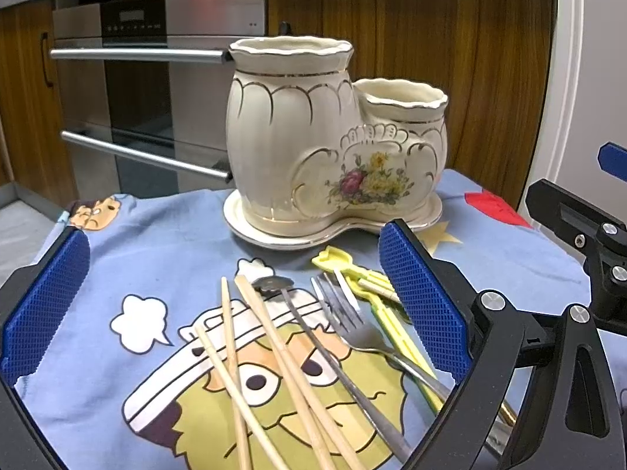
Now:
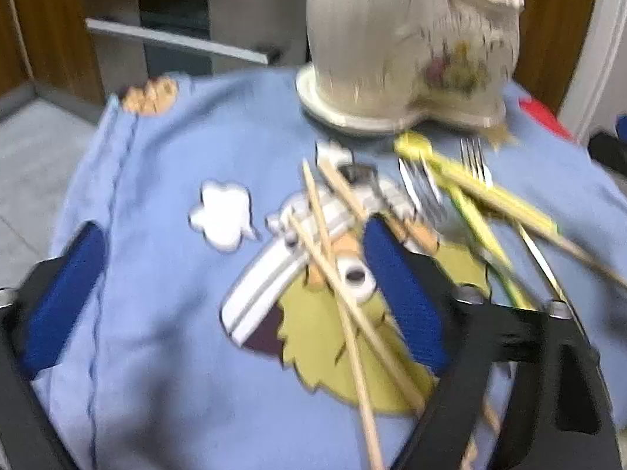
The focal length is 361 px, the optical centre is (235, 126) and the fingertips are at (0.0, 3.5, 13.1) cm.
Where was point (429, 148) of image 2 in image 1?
[349, 260]
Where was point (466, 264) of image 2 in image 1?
[378, 371]
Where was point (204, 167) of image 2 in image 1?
[130, 281]
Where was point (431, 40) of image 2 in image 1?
[340, 157]
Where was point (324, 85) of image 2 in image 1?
[245, 206]
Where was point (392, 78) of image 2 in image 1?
[303, 198]
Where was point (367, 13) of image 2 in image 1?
[271, 138]
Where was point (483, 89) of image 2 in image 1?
[407, 194]
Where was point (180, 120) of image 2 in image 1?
[115, 236]
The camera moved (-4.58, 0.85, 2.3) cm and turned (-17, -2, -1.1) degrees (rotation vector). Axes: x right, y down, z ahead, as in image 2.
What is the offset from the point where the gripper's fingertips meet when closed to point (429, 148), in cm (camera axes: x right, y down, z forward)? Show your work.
Same point in image 1: (349, 260)
Lens distortion: too large to triangulate
Depth by eye ≈ 22.1 cm
Right of the camera ≈ 13.2 cm
Down from the camera ≈ 1.5 cm
Offset = (right, down, depth) - fingertips = (13.2, 1.5, 22.1) - (0.0, 3.5, 13.1) = (13.2, -2.0, 9.0) cm
Between the fingers? no
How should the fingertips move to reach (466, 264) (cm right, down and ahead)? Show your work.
Same point in image 1: (378, 371)
Lens distortion: too large to triangulate
Depth by eye ≈ 16.0 cm
Right of the camera ≈ 12.8 cm
Down from the camera ≈ 7.7 cm
Offset = (right, down, depth) - fingertips = (12.8, 7.7, 16.0) - (0.0, 3.5, 13.1) = (12.8, 4.2, 2.9) cm
Between the fingers? no
